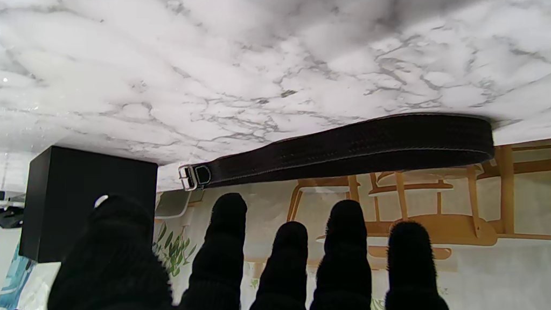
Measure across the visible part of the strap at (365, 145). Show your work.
Real span ≈ 33.6 cm
Edges: (214, 160), (491, 134)
Span in the image = √((491 − 214)² + (160 − 134)²) = 278 px
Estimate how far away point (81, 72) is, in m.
0.199
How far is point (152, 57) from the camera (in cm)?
18.2
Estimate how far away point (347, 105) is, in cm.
25.3
